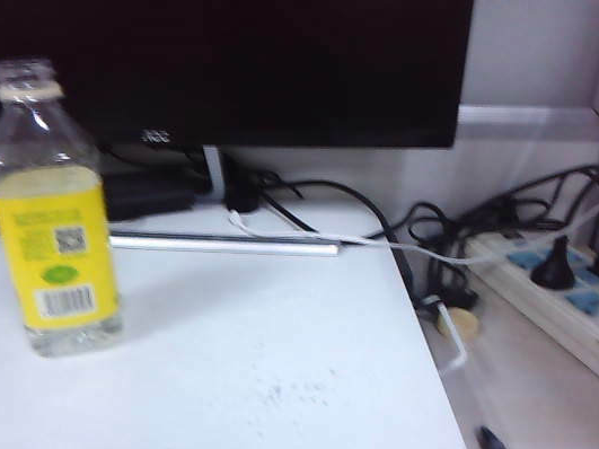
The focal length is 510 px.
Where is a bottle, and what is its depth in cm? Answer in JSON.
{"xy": [47, 216], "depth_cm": 28.2}
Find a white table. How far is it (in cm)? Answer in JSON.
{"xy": [287, 373], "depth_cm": 30.8}
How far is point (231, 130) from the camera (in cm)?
46.6
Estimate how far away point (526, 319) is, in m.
0.463
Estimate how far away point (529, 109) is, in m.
0.563
